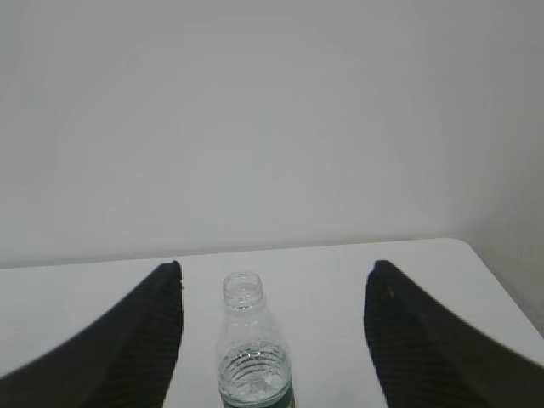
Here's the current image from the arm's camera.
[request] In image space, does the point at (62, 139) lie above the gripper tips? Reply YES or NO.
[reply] YES
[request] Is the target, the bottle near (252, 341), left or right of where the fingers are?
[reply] left
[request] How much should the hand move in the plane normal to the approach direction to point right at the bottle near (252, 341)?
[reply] left: 1.1 centimeters; down: 16.6 centimeters
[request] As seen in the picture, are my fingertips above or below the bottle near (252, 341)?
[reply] above
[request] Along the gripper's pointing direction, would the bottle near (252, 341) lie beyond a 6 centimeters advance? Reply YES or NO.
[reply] YES
